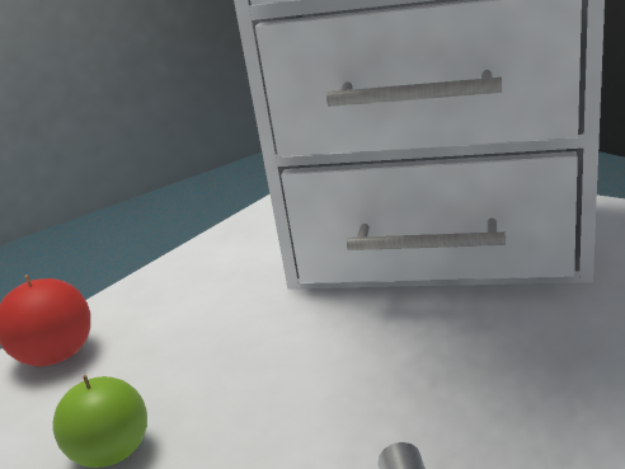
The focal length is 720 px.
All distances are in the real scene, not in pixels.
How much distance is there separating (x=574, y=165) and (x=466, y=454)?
0.244 metres

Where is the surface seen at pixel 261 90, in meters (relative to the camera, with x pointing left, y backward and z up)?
(0.042, -0.595, 0.117)

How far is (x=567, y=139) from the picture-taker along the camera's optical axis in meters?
0.561

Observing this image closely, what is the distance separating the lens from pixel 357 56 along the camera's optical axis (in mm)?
555

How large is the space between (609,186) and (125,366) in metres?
2.326

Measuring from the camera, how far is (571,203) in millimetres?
572

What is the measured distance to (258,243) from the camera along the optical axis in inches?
30.60

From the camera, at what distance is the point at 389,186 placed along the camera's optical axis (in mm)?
597

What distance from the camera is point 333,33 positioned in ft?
1.807

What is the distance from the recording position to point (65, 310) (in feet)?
1.943

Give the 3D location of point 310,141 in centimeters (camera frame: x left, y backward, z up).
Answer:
(0.1, -59.4, 7.6)

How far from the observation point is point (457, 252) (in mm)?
611

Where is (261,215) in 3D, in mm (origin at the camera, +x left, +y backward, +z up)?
(60, -844, 22)

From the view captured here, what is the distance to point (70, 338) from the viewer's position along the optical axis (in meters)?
0.595
